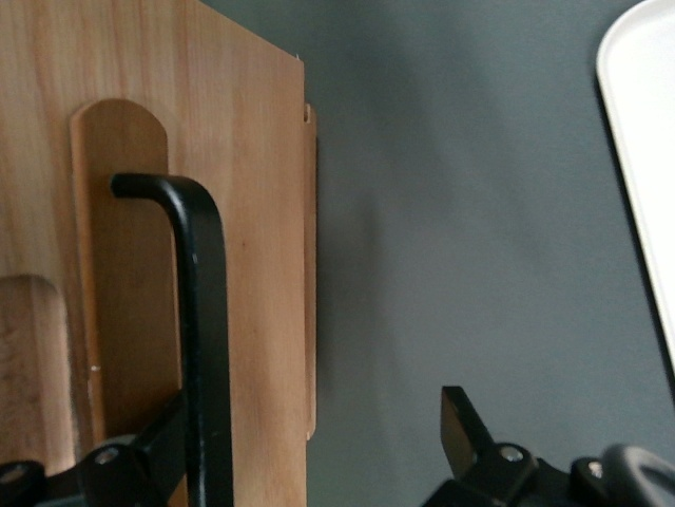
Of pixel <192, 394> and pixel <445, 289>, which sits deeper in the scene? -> Pixel <445, 289>
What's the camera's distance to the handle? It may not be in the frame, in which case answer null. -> 4.3 inches
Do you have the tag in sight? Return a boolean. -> False
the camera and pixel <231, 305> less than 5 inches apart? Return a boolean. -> False
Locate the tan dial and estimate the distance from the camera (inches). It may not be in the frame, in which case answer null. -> null
